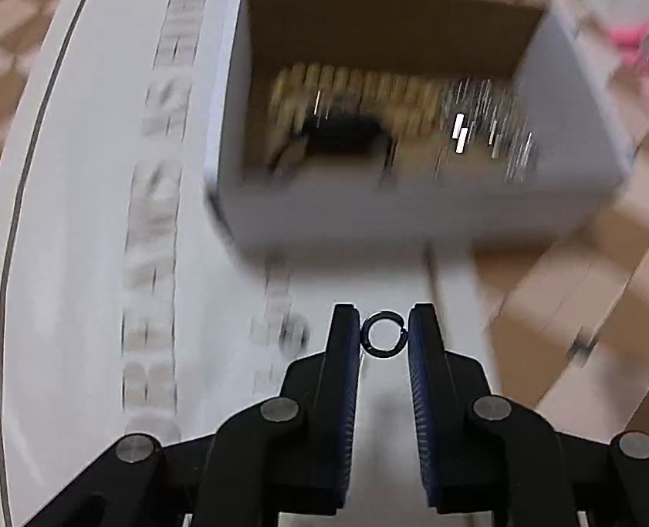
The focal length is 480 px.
The depth of pixel <207, 56> is 26.7 centimetres.
Of the open white cardboard box near <416, 201> and pixel <141, 343>, the more remote from the camera is pixel <141, 343>.
In the comparison between pixel <184, 92> and pixel <76, 278>, the closer to the camera is pixel <76, 278>.
Looking through the camera, pixel <384, 96> is about 25.8 centimetres away.
Along the camera's viewing axis, the white printed sheet near <106, 209> is 22.9 centimetres out.
